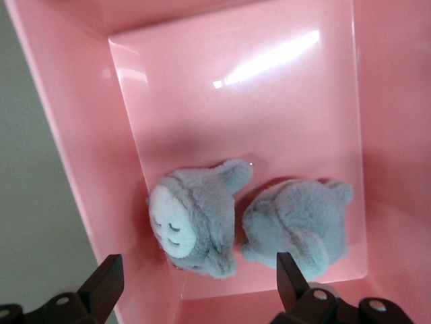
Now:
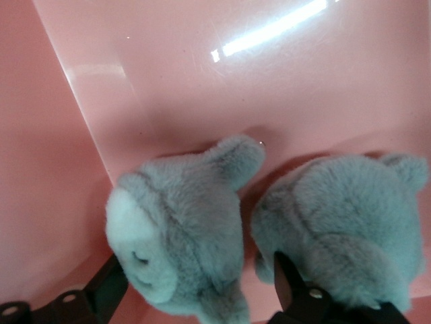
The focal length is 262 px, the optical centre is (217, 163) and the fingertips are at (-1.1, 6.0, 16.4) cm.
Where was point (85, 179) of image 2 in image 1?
[131, 178]
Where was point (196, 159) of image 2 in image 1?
[210, 172]
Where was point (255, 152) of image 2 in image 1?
[247, 170]
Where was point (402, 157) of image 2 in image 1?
[339, 183]
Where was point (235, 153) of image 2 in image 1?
[234, 170]
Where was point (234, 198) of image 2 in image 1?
[232, 198]
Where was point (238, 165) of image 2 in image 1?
[235, 177]
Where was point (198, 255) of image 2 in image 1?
[209, 227]
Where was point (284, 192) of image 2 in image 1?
[268, 201]
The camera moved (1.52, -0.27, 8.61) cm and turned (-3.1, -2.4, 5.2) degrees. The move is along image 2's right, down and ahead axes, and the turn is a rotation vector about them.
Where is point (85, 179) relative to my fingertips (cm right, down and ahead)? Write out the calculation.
Same point in image 1: (131, 178)
Lens distortion: small
With the camera's turn undone = (131, 178) rotated by (3.1, 2.4, -5.2) degrees = (144, 171)
Parallax in x = 144 - 85 = 59 px
Pixels from centre = 144 - 217 = -73 px
Depth = (focal length * move right - pixels from centre * move ahead) / parallax = (262 * 1.52 - (-73) * 8.61) / 59 = (398.24 - (-628.53)) / 59 = 1026.77 / 59 = 17.4 cm
Right of the camera = (x - centre x) * depth / focal length = (85 - 217) * 17.4 / 262 = -8.8 cm
Down from the camera = (y - centre y) * depth / focal length = (179 - 163) * 17.4 / 262 = 1.1 cm
From the fingertips = (right, down, depth) - fingertips = (-8.8, 1.1, 17.4) - (-1.1, 6.0, 16.4) = (-7.7, -4.9, 1.0) cm
Between the fingers? no
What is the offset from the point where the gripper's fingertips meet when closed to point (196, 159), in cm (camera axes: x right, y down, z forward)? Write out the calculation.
Same point in image 1: (210, 172)
Lens distortion: small
With the camera's turn undone = (210, 172) rotated by (3.1, 2.4, -5.2) degrees = (221, 158)
Parallax in x = 221 - 196 = 25 px
Pixels from centre = 221 - 217 = 4 px
Depth = (focal length * move right - pixels from centre * move ahead) / parallax = (262 * 1.52 - 4 * 8.61) / 25 = (398.24 - 34.44) / 25 = 363.8 / 25 = 14.6 cm
Right of the camera = (x - centre x) * depth / focal length = (196 - 217) * 14.6 / 262 = -1.2 cm
Down from the camera = (y - centre y) * depth / focal length = (159 - 163) * 14.6 / 262 = -0.2 cm
From the fingertips = (right, down, depth) - fingertips = (-1.2, -0.2, 14.6) - (-1.1, 6.0, 16.4) = (-0.1, -6.2, -1.8) cm
Between the fingers? no
